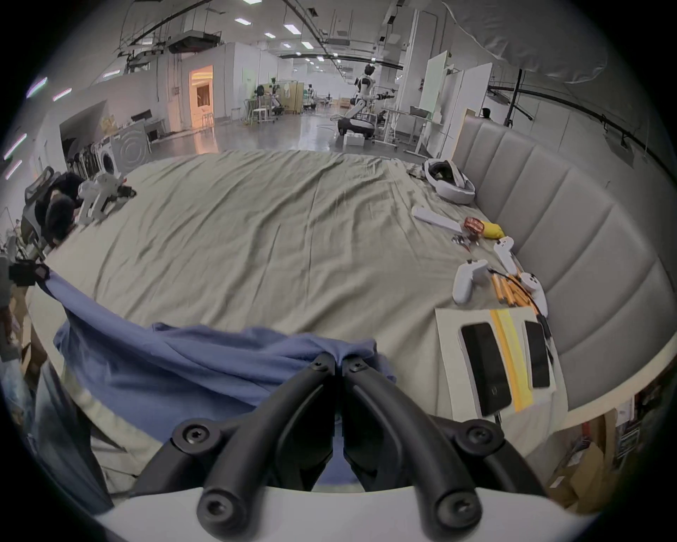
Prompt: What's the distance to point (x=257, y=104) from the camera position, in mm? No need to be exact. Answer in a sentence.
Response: The camera is 4185 millimeters from point (x=257, y=104).

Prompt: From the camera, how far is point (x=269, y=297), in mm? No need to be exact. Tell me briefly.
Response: 299 millimeters, roughly.

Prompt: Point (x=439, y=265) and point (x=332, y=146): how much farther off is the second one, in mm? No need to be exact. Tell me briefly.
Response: By about 2387 millimeters.

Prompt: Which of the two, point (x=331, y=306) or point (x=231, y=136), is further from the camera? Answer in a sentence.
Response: Point (x=231, y=136) is deeper.

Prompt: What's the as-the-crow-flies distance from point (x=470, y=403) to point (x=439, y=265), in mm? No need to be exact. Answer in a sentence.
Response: They're about 275 millimeters apart.

